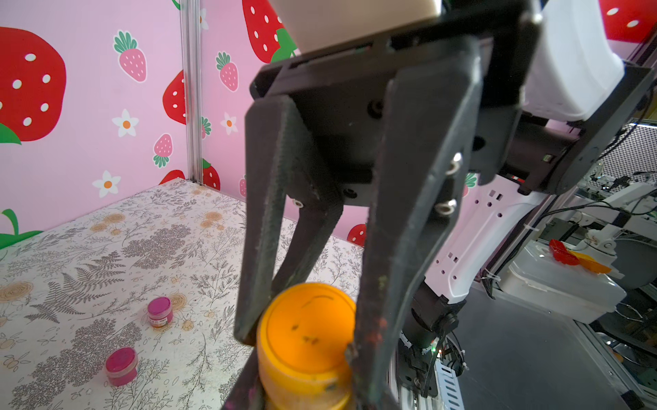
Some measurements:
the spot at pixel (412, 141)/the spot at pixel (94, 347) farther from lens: spot at pixel (94, 347)
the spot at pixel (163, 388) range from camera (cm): 31.4
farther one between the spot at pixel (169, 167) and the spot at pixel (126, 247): spot at pixel (169, 167)
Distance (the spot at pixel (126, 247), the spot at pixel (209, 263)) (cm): 17.7
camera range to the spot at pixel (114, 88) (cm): 51.7
